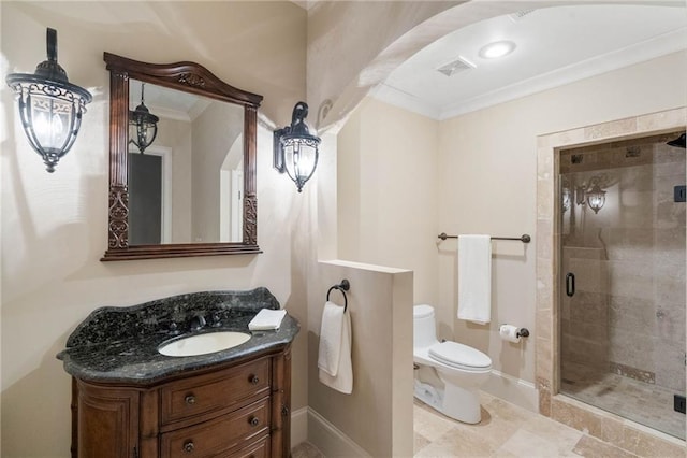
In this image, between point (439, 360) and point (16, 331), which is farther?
point (439, 360)

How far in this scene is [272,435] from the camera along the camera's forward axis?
1.48 metres

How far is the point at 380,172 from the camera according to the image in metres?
2.72

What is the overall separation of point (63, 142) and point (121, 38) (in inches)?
23.9

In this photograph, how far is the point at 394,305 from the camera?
157 cm

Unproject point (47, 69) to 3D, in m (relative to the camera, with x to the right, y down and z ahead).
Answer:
(-1.05, -0.56, 1.14)

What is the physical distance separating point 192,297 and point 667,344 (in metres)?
3.53

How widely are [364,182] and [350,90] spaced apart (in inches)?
35.9

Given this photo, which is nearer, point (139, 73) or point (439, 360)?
point (139, 73)

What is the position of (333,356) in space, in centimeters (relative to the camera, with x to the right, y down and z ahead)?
(-6, 69, 175)

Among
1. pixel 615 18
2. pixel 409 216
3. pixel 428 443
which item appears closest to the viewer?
pixel 615 18

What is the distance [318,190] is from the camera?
204cm

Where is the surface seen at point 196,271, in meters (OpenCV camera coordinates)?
(-0.78, 0.22, 1.70)

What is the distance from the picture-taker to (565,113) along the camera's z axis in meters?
2.36

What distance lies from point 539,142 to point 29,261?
3120 millimetres

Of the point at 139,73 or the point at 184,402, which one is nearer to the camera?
the point at 184,402

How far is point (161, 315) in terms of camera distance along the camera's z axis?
156 centimetres

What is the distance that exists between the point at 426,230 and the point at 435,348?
1.09 meters

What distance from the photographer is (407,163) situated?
9.60 feet

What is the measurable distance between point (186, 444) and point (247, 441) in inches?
10.6

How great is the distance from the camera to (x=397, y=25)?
147cm

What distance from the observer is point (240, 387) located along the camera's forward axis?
4.45ft

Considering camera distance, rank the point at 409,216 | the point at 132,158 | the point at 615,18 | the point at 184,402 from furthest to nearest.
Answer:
the point at 409,216
the point at 615,18
the point at 132,158
the point at 184,402
